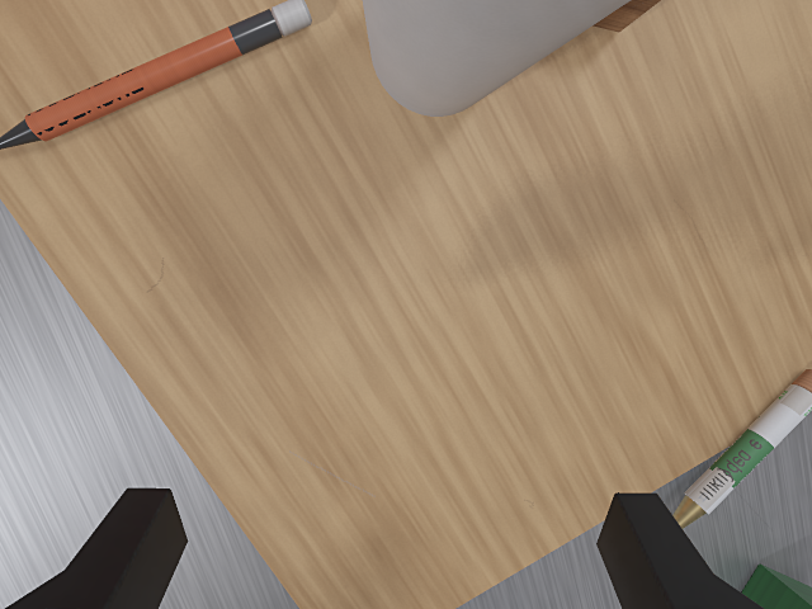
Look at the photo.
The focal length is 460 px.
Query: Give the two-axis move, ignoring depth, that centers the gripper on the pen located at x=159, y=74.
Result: Move 7.6 centimetres left and 8.4 centimetres up to align with the pen located at x=159, y=74.
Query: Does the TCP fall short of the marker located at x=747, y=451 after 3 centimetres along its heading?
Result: yes
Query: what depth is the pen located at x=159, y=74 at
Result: Around 14.7 centimetres.
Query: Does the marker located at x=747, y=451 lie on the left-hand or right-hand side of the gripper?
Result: Hmm, right.
